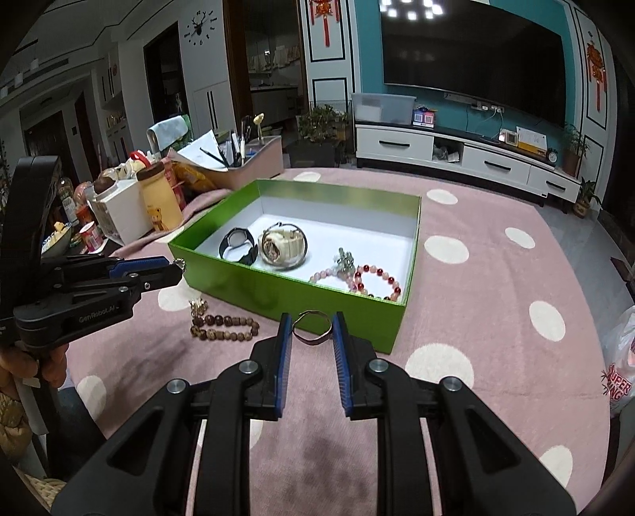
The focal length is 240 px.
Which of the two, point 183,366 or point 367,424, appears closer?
point 367,424

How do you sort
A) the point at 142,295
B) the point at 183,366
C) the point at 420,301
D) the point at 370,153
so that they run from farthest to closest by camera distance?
the point at 370,153 → the point at 142,295 → the point at 420,301 → the point at 183,366

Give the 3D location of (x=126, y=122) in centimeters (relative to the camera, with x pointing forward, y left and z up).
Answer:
(233.3, 272.4, 196.4)

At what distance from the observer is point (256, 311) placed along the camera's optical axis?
10.30 inches

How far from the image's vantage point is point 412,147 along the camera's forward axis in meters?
1.583

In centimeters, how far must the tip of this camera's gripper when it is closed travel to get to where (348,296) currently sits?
6.0

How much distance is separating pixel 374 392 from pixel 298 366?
0.160 meters

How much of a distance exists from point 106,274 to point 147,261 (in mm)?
41

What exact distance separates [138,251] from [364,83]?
2.094 meters

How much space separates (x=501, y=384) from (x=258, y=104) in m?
3.443

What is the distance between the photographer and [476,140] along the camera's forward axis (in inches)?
52.60

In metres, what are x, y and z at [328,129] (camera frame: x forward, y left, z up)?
(1.871, -0.123, 1.083)

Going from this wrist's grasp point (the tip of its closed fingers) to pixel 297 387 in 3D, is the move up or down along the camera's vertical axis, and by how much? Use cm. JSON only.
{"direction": "down", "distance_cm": 7.9}

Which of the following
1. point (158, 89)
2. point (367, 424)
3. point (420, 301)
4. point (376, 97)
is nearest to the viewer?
point (367, 424)

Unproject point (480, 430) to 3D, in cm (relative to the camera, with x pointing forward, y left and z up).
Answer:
(4.4, -4.7, -4.9)

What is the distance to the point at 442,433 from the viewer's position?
0.050 metres

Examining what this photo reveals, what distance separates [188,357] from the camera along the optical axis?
222 mm

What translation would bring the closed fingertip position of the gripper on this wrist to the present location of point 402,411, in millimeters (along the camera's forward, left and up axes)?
(-75, -23, -6)

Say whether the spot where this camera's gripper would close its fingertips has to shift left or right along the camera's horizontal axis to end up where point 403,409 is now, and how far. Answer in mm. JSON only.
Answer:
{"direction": "right", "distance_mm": 24}

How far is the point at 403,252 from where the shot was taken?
0.329 metres

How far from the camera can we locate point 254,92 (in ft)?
8.349

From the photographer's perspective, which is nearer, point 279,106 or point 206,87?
point 206,87

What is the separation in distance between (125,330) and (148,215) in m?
0.266

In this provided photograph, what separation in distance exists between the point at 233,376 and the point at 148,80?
429.3 cm

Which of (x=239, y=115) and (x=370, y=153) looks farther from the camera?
(x=239, y=115)

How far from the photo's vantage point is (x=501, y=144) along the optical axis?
4.280 ft

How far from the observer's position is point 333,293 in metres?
0.188
